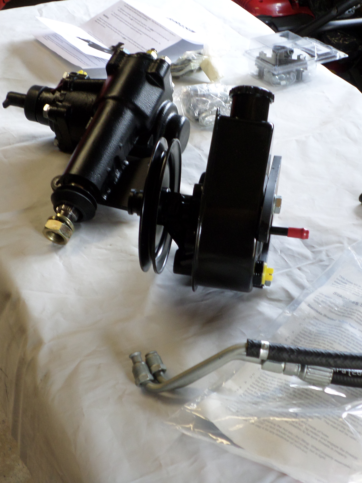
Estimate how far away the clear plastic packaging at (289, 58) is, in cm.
154.3
